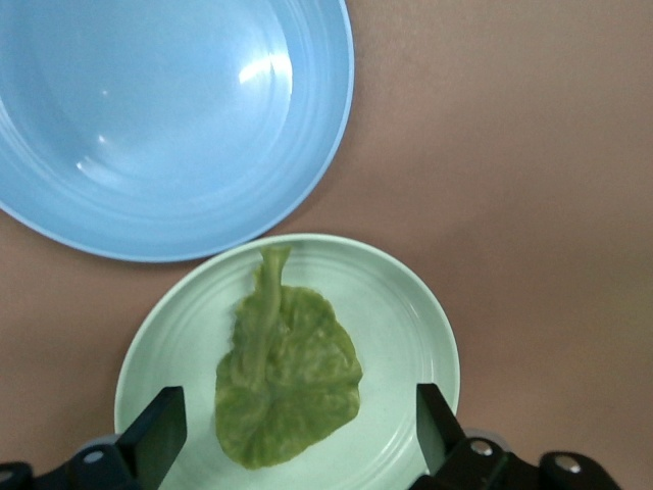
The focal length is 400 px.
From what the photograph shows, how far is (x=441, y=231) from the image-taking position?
0.259m

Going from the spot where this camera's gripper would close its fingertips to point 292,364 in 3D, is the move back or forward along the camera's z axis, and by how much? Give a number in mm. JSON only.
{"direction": "forward", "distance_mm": 66}

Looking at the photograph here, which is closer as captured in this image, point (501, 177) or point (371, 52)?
point (371, 52)

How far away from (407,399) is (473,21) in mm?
242

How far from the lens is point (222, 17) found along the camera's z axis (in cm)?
20.3

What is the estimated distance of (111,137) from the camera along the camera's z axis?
20.4 cm

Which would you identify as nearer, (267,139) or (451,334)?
(267,139)

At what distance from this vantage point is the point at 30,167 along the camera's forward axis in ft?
0.625

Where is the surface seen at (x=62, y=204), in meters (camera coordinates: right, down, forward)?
(-0.132, -0.021, 0.195)

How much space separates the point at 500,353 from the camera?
0.281 meters

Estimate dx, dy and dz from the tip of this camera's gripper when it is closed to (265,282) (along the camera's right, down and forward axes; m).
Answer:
(-0.024, -0.040, 0.057)

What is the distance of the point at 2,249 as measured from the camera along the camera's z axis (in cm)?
20.5

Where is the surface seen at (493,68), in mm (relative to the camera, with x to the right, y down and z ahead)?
(106, -114, 252)

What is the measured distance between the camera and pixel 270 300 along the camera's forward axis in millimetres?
221

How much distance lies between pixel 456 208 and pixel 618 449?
24.9 centimetres

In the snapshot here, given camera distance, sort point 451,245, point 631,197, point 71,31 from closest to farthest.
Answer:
point 71,31 < point 451,245 < point 631,197

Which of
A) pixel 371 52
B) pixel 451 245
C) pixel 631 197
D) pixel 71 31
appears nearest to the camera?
pixel 71 31

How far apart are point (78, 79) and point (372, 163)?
164mm

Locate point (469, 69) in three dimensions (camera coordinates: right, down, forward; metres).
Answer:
(0.089, -0.112, 0.248)

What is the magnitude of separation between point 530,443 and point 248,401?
220 millimetres

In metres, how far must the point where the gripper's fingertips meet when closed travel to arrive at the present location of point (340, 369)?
0.075

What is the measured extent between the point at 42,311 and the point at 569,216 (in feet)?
1.112

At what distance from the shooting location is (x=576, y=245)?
283 millimetres

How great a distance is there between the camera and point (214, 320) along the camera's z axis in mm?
226

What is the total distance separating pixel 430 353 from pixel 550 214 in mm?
132

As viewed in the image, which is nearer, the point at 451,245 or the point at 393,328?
the point at 393,328

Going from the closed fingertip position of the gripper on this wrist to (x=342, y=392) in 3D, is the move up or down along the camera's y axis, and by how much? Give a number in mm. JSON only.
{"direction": "down", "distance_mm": 28}
